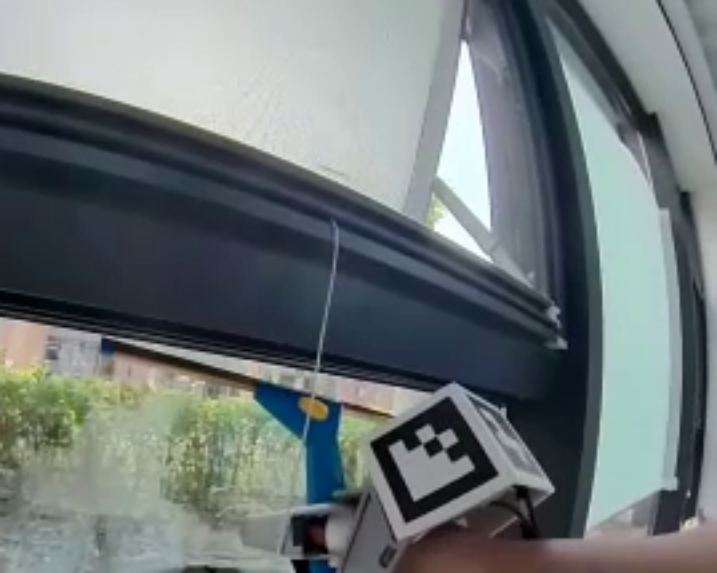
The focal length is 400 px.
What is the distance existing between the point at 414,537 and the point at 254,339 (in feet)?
0.517

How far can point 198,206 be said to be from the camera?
0.236 metres

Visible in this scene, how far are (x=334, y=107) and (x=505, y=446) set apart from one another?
56.4 cm

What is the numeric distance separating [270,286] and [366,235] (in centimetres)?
9.0

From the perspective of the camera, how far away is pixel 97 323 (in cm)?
22.7

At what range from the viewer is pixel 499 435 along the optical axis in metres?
0.215

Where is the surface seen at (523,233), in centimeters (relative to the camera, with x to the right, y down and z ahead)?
(24.8, -8.2, 63.9)

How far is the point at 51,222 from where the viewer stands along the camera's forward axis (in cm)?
18.1

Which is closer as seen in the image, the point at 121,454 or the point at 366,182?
the point at 121,454

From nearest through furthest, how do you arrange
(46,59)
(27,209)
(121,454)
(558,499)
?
(27,209) < (121,454) < (46,59) < (558,499)

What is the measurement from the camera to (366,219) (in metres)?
0.330

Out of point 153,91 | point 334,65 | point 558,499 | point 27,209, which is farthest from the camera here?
point 334,65

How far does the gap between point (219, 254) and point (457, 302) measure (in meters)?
0.239

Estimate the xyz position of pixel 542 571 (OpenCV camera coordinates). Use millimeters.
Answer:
(108, 139, 186)

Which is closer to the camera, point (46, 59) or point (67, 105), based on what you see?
point (67, 105)

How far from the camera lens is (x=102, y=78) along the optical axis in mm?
392

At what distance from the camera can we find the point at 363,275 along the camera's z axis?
330 mm

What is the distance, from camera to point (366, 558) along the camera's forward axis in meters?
0.190

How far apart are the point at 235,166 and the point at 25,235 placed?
13.9 cm

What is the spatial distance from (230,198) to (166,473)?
230 mm

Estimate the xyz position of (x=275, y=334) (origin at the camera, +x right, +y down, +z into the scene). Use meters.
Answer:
(-0.054, 0.032, 0.269)

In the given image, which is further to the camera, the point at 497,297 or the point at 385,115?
the point at 385,115

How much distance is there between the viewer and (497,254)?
673 mm
